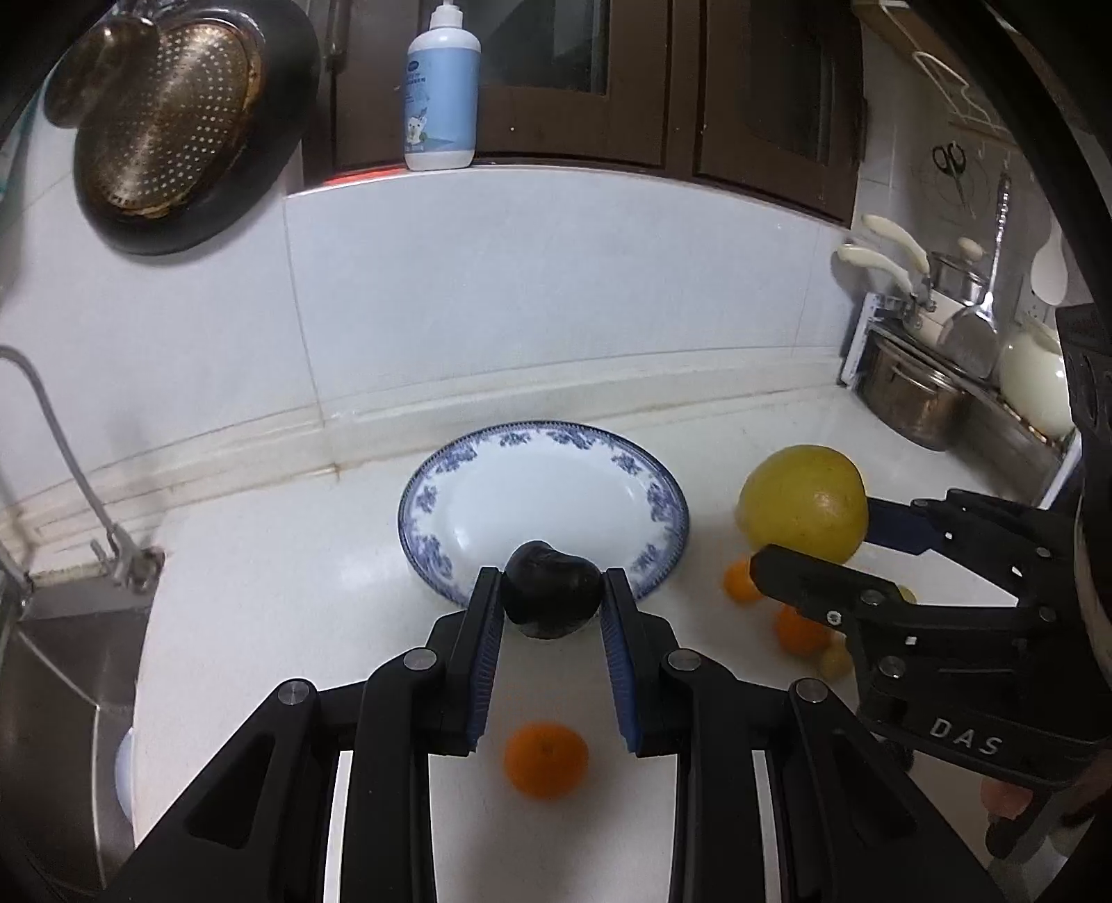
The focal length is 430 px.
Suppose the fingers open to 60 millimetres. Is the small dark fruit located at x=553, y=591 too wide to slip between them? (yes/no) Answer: No.
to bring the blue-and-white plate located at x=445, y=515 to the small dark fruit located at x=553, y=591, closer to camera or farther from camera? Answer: Closer.
